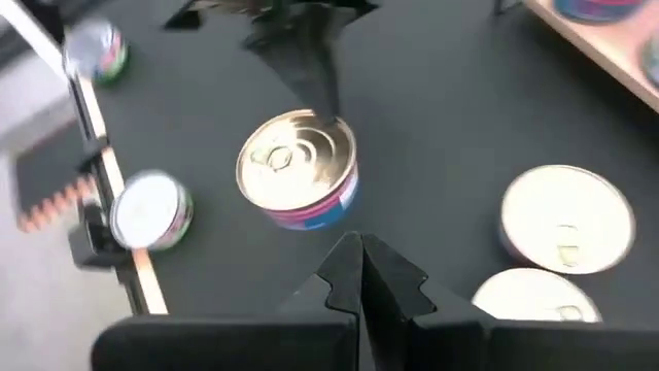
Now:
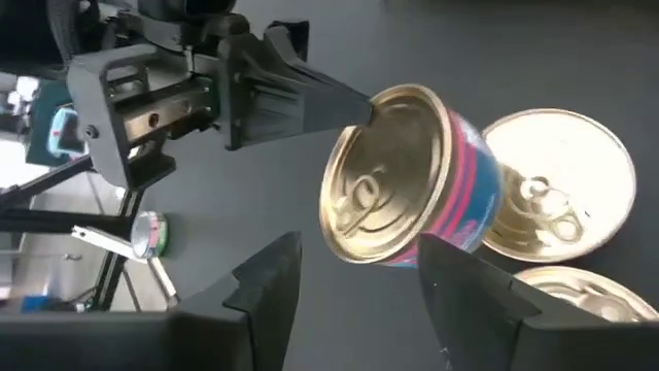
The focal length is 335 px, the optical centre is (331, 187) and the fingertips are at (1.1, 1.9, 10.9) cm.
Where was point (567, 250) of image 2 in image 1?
[565, 269]
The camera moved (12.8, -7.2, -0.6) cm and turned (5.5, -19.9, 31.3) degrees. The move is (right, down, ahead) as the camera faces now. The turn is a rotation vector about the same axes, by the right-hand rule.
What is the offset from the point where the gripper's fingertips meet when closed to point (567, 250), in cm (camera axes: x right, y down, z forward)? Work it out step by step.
Same point in image 1: (565, 269)
Lens distortion: small
Without the rotation = (565, 269) rotated by (-5.5, 19.9, -31.3) degrees = (833, 109)
Shift in x = 833 - 567 = 266 px
Pixels from centre = 833 - 331 = 502 px
Depth = (focal length × move right - pixels from centre × move ahead) / shift = (335 × 12.8 - 502 × (-0.6)) / 266 = (4288 - (-301.2)) / 266 = 4589.2 / 266 = 17.3 cm
Right of the camera ≈ 12.4 cm
Down from the camera ≈ 3.3 cm
Offset = (right, down, depth) - fingertips = (12.4, 3.3, 17.3) - (1.1, 1.9, 10.9) = (11.3, 1.4, 6.4) cm
Between the fingers? no
